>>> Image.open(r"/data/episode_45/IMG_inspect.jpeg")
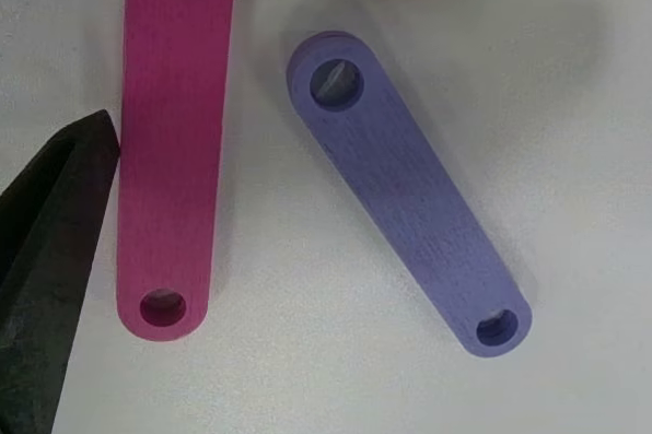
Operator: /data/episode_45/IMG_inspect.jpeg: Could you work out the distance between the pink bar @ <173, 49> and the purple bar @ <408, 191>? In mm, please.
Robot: 54 mm
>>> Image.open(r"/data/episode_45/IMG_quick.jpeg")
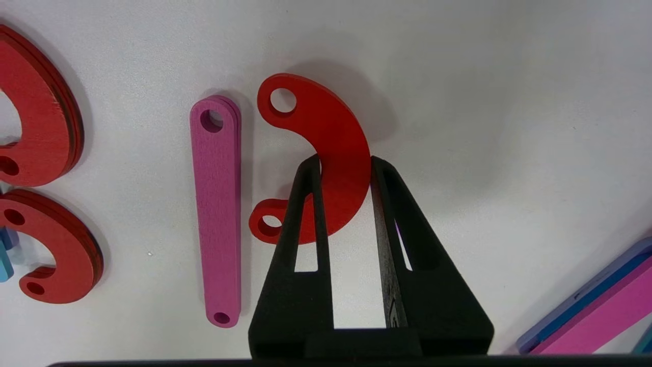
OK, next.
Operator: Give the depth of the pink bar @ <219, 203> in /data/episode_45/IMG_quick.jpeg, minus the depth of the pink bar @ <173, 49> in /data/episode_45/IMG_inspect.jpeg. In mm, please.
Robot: 21 mm
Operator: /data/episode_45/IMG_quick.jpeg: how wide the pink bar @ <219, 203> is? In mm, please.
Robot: 19 mm
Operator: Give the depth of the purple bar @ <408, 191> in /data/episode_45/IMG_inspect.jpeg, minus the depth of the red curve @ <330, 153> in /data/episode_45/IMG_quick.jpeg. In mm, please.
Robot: 22 mm
